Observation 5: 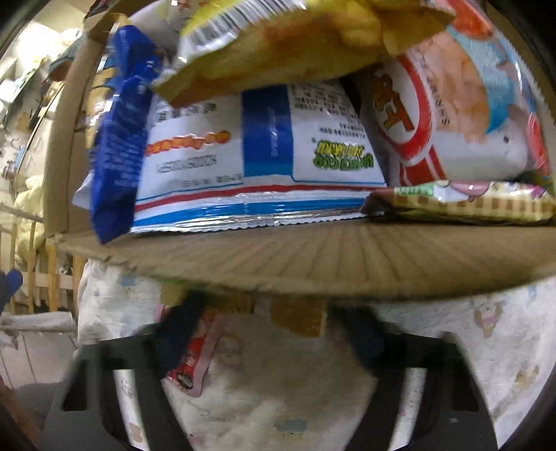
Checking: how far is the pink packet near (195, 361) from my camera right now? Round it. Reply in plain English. The distance from the camera to the pink packet near (195, 361) is 12 cm.
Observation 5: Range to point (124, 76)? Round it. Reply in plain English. Relative to the camera, point (124, 76) sits at a depth of 6 cm.
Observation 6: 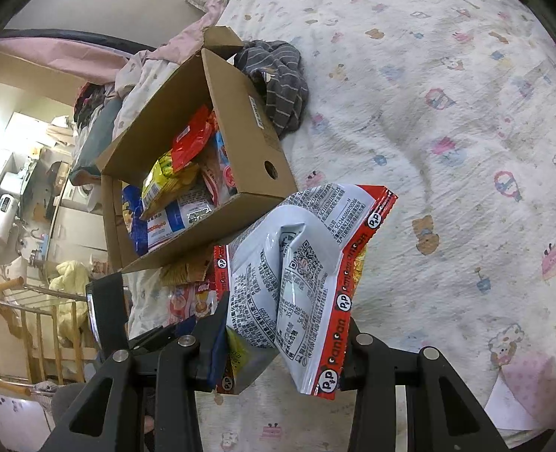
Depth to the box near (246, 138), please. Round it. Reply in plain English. As far as I can tell, the box near (246, 138) is 19 cm from the camera.
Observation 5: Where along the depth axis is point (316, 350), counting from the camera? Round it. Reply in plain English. Point (316, 350) is at a depth of 10 cm.
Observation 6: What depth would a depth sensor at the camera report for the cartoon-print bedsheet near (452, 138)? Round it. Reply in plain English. From where the picture was taken, the cartoon-print bedsheet near (452, 138) is about 13 cm away.
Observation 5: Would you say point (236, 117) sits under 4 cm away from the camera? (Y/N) N
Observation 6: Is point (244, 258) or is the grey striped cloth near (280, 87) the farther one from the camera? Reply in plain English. Of point (244, 258) and the grey striped cloth near (280, 87), the camera is farther from the grey striped cloth near (280, 87).
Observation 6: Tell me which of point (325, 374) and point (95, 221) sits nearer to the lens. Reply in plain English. Between point (95, 221) and point (325, 374), the nearer to the camera turns out to be point (325, 374).
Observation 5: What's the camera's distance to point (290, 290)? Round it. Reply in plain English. The range from the camera to point (290, 290) is 3 cm.
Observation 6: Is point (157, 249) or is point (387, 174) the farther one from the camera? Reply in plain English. Between point (157, 249) and point (387, 174), the greater distance from the camera belongs to point (157, 249).
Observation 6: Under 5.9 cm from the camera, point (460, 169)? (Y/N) N
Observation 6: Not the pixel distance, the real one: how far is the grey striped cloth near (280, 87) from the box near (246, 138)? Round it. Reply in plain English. The distance of the grey striped cloth near (280, 87) from the box near (246, 138) is about 9 cm.
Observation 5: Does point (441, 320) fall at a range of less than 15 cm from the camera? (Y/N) Y
